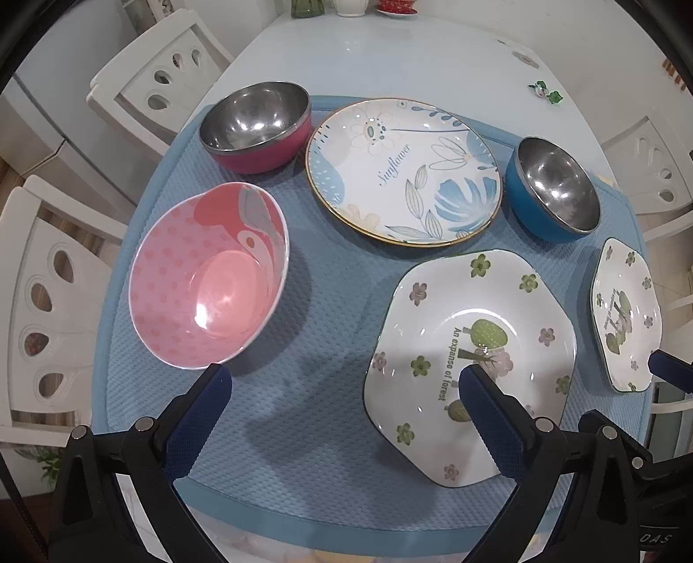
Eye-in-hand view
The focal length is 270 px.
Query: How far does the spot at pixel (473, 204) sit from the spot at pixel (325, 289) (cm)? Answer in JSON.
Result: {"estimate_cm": 16.0}
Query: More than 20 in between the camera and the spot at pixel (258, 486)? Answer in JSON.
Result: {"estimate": false}
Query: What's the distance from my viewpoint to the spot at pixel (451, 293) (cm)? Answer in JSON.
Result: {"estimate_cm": 19.9}
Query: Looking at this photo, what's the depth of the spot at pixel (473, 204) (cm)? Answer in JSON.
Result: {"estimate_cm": 23.3}
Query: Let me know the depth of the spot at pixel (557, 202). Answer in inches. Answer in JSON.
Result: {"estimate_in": 8.6}
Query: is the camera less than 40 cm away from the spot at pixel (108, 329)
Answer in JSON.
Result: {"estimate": true}
